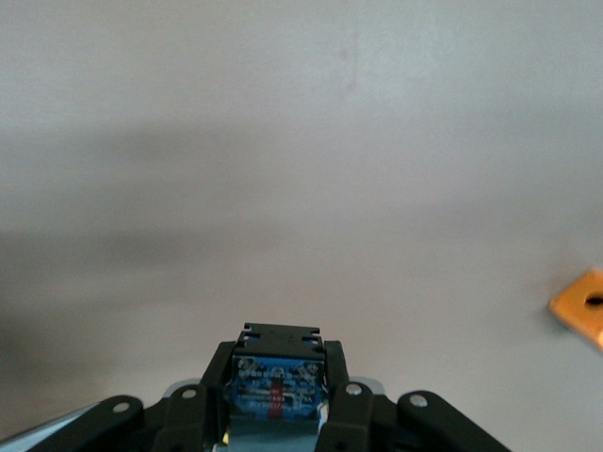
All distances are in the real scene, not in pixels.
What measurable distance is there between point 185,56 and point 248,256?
0.21m

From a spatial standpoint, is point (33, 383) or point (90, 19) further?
point (33, 383)

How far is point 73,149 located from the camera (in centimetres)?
35.2

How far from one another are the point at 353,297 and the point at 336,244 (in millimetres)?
73

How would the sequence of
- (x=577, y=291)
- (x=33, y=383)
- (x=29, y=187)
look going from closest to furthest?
(x=29, y=187)
(x=33, y=383)
(x=577, y=291)

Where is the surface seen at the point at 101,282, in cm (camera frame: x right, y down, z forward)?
(-22.3, 6.0, 39.8)

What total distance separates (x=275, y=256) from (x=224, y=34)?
0.23 metres

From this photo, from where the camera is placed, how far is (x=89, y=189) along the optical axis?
36.6cm

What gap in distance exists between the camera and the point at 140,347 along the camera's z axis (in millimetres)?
430

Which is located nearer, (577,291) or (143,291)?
(143,291)

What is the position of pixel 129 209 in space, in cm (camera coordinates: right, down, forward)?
(-18.1, -1.9, 37.7)

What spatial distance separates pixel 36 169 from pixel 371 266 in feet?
1.20

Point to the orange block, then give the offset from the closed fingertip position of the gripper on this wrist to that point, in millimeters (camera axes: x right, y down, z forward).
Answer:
[581,311], offset (351, 43, 278)

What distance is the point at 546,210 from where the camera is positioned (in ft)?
1.42

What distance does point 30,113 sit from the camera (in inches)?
13.29

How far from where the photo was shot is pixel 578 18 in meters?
0.36

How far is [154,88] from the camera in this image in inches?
13.51

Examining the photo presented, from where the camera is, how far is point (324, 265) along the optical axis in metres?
0.42
